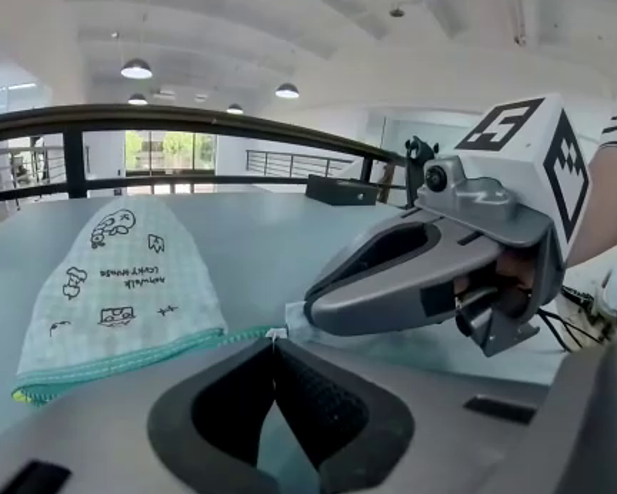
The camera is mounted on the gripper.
Tell me which of the spot at (84, 184) and the spot at (363, 100) is more distant from the lens.
=> the spot at (363, 100)
So how far is the spot at (363, 100) from the spot at (327, 184)? Answer in millimeters. A rough figure will do.
=> 4944 millimeters
From the camera's point of view, is the spot at (462, 279) or the spot at (327, 184) farther away?
=> the spot at (327, 184)
If I'm looking through this camera, how far away is the spot at (184, 273)? Answer in millimeters. A rough figure will do.
=> 165 millimeters
